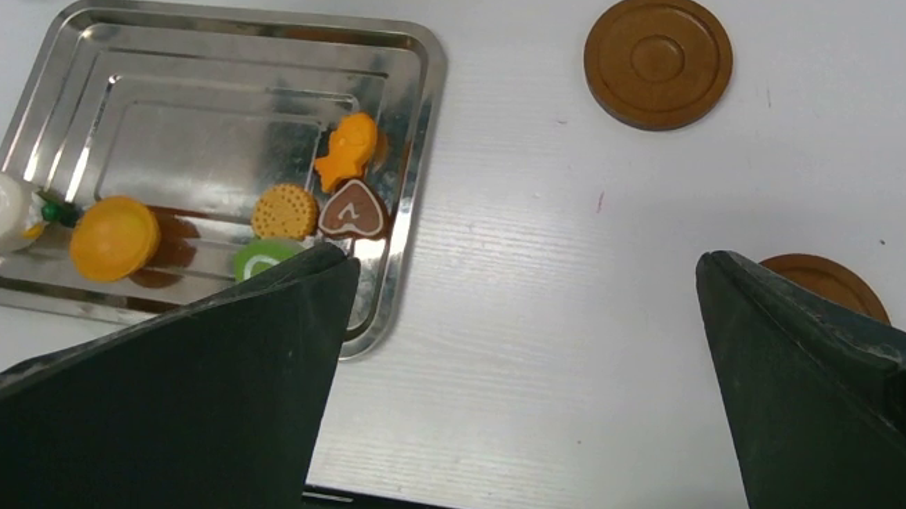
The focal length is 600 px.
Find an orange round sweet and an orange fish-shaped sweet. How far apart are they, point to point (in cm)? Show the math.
Orange round sweet: pixel (116, 233), depth ≈ 41.9 cm
Orange fish-shaped sweet: pixel (340, 166), depth ≈ 43.9 cm
Gap in the image plane ≈ 16.1 cm
Depth gap = 43.9 - 41.9 = 2.0 cm
Straight-line distance = √(gap in the image plane² + depth gap²) = √(16.1² + 2.0²) = 16.2 cm
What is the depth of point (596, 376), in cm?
39.6
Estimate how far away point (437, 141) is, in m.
0.45
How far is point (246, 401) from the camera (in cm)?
9.5
